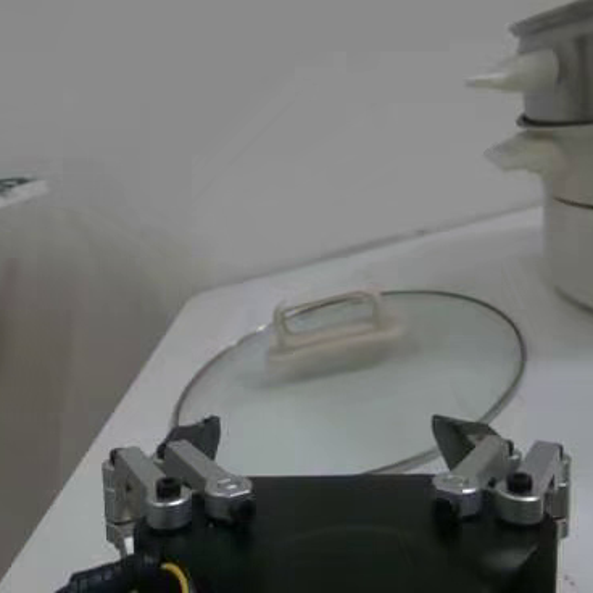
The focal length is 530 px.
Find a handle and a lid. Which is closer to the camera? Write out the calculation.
Handle: pixel (529, 73), depth: about 36.1 cm
Lid: pixel (324, 392), depth: about 41.7 cm
Depths: 36.1 < 41.7
Closer to the camera: handle
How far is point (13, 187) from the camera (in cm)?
57.9
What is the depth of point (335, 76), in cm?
67.6
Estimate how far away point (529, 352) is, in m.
0.391
